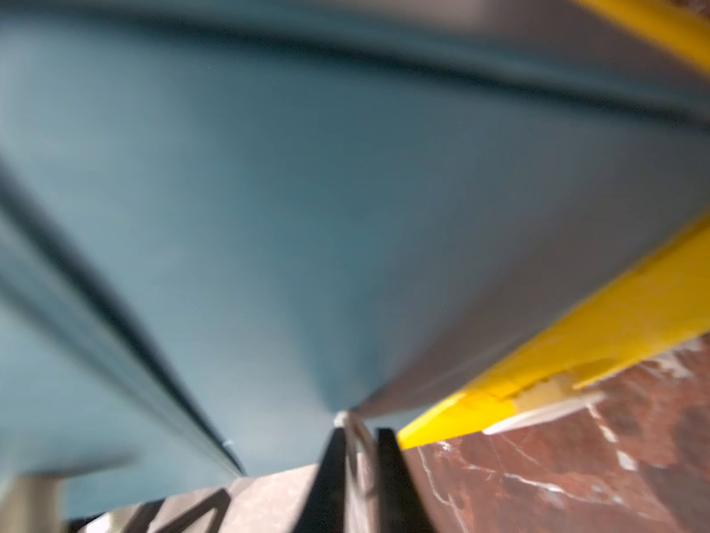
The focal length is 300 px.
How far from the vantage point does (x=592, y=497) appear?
0.130 meters

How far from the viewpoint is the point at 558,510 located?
0.146 m

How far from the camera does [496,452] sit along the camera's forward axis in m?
0.189

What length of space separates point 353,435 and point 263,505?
555 millimetres

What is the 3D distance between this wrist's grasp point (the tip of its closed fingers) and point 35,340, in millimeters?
81

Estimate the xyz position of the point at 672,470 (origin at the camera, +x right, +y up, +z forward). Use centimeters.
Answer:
(11.2, -6.7, 10.2)

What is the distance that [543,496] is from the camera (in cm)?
15.5

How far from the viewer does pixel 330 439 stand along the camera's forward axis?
0.086m

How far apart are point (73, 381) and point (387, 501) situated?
0.067 meters

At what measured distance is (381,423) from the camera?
0.119 m

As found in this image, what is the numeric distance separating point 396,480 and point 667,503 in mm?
113

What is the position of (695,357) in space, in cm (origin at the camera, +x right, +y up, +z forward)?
(11.2, -2.8, 9.5)

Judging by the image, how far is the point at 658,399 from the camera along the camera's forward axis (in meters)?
0.105

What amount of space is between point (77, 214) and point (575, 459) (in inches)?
7.58

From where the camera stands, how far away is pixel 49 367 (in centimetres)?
5.3

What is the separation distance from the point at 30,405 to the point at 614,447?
18.6cm

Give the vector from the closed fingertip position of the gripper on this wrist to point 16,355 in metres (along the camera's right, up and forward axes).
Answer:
(-0.058, 0.038, -0.045)

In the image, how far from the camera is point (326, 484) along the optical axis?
2.72 inches

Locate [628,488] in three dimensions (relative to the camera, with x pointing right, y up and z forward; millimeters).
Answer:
(109, -82, 116)

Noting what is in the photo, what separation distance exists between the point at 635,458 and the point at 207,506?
13.40 inches
